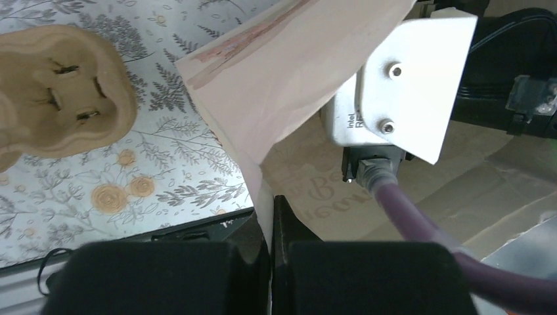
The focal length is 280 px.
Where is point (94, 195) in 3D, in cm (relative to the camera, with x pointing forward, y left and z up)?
(33.5, 22.2, -4.2)

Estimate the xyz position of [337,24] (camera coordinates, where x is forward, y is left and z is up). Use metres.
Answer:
(0.093, -0.019, 0.045)

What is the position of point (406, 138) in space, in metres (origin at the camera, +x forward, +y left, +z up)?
(0.109, -0.049, 0.008)

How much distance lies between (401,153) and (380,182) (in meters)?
0.02

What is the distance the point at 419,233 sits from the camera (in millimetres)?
91

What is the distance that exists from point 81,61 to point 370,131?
0.931 ft

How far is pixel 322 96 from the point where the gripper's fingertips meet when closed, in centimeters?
6.8

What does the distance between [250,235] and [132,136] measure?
0.967 ft

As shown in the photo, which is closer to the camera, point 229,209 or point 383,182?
point 383,182

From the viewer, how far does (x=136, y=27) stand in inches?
11.84

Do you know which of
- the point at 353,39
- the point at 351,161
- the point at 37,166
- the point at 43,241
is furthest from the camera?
the point at 43,241

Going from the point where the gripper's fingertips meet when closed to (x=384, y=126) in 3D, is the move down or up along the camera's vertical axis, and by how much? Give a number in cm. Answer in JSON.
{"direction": "up", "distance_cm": 3.1}

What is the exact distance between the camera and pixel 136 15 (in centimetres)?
29.8

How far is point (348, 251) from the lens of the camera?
3.4cm

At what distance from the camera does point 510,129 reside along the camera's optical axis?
0.473 feet

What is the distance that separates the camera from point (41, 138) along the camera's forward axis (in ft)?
0.83

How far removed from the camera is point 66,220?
1.101 ft

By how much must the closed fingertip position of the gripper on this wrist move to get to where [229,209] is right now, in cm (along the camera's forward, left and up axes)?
(23.0, 6.5, -4.7)

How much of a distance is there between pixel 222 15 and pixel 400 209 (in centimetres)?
30.3

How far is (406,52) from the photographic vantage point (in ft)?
0.32

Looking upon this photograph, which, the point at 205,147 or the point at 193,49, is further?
the point at 205,147

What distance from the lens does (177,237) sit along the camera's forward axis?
0.37m

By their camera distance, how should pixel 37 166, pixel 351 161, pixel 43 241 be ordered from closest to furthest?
pixel 351 161, pixel 37 166, pixel 43 241

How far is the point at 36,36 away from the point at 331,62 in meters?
0.26

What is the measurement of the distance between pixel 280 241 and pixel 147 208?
32.0 centimetres

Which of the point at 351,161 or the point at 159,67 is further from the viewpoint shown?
the point at 159,67

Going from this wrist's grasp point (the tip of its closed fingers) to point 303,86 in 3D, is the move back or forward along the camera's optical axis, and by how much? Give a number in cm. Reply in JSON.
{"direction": "back", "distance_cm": 5.0}
